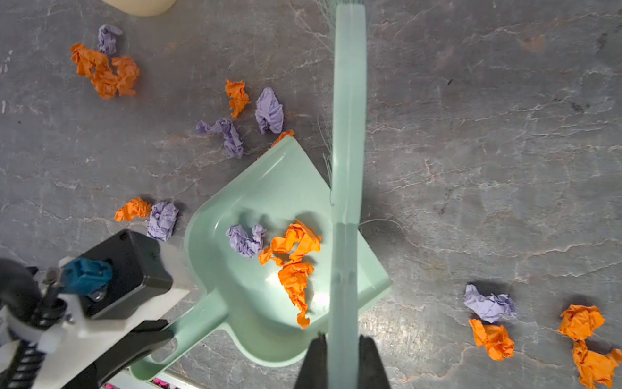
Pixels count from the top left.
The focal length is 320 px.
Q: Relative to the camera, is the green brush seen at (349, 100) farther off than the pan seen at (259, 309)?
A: no
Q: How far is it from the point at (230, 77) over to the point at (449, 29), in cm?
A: 23.3
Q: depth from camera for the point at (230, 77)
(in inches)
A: 14.1
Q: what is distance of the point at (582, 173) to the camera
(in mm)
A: 254
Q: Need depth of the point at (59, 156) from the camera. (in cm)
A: 43.8
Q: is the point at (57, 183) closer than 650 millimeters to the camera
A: yes
